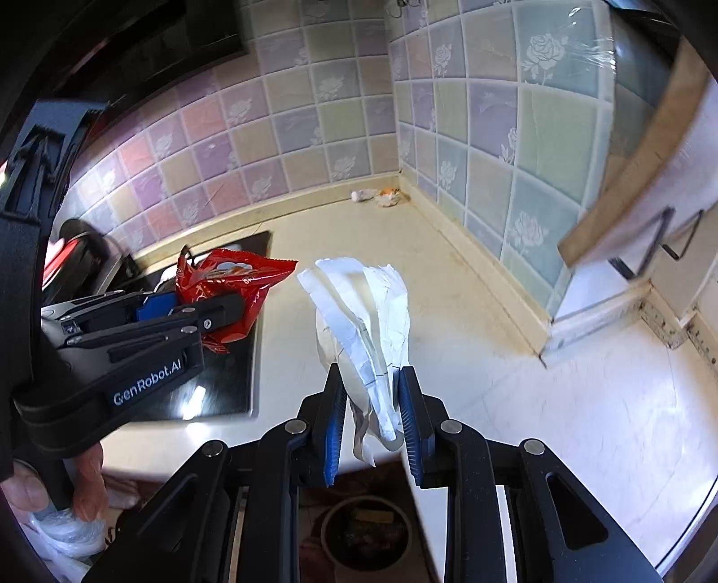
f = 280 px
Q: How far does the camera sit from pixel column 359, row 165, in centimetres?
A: About 56.7 centimetres.
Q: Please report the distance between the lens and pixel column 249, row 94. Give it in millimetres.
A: About 404 millimetres.
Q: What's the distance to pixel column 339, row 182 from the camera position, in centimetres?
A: About 58.2 centimetres.
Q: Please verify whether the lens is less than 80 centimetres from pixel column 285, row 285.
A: Yep.
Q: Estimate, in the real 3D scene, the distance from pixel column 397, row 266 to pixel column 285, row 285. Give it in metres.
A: About 0.171 metres.
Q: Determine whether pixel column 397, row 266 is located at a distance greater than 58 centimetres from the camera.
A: Nope.
